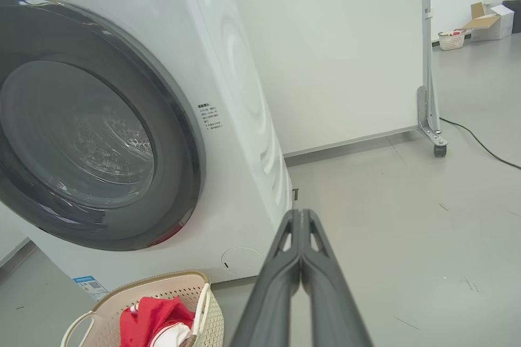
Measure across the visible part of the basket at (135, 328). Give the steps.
True size ≈ 31.8 cm
Opposite edges: (68, 328), (223, 328)
Size in the image = 223 − 68 = 155 px
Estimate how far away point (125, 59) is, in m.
0.366
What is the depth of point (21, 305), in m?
0.914
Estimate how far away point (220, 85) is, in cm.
43.5
